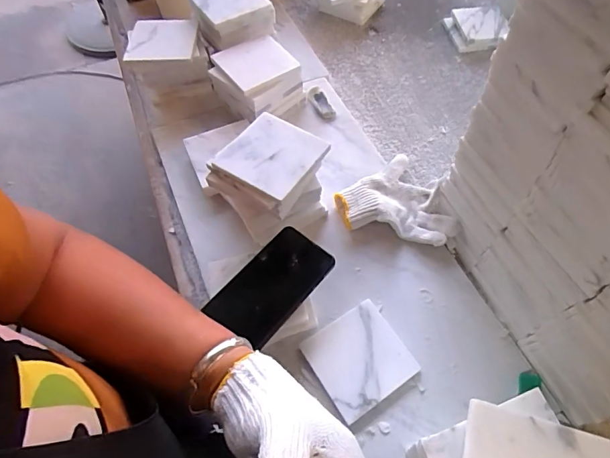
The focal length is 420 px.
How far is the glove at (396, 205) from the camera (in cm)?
59.9
